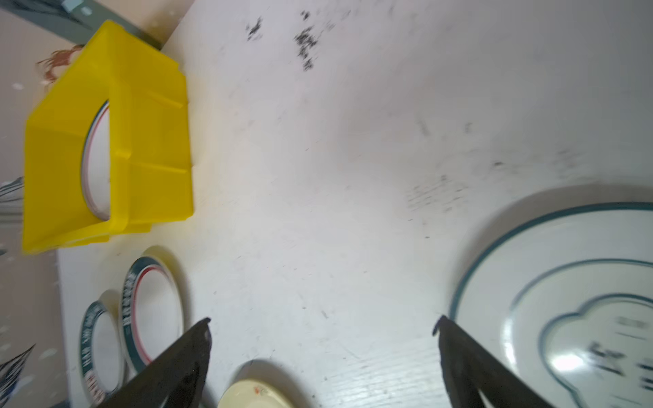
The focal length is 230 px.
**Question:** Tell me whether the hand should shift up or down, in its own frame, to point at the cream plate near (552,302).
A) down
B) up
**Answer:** A

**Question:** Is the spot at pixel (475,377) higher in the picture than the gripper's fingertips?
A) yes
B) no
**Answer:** B

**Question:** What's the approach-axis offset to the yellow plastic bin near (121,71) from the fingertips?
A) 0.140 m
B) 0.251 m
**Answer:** B

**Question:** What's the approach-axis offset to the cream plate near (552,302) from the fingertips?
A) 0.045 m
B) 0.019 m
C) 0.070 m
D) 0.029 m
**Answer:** A

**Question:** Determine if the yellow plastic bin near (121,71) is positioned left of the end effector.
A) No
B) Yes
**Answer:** B

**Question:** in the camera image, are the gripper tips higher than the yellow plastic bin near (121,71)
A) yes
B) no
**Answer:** B

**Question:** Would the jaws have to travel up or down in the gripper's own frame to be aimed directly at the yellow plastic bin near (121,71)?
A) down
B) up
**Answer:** B

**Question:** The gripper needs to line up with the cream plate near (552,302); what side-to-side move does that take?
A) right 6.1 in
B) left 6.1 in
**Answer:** A

